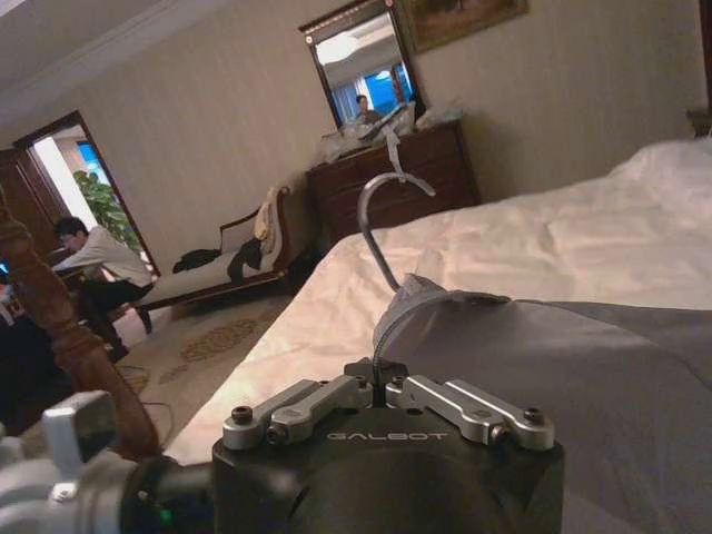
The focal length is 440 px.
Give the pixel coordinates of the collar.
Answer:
(417,306)

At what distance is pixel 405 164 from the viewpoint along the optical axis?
310.4 centimetres

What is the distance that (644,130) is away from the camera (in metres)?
3.113

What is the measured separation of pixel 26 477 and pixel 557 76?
3642 mm

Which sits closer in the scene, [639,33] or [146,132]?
[639,33]

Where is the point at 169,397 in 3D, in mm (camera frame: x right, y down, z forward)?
(-1069, 753, 2560)

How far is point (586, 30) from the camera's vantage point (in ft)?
9.764

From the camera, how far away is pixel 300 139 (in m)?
3.757

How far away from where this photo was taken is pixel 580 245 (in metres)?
1.037

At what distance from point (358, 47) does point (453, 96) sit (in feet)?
2.675

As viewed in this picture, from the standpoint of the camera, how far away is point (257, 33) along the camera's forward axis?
138.66 inches

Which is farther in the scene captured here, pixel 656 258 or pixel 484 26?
pixel 484 26

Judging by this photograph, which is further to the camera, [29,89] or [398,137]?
[29,89]

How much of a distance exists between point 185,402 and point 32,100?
3729mm

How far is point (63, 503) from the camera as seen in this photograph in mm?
304

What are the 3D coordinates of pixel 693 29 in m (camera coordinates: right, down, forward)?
(2.249, -1.582, 2.842)

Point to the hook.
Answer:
(363, 208)

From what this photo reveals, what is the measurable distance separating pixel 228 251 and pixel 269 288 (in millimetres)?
593

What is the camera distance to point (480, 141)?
341.3cm
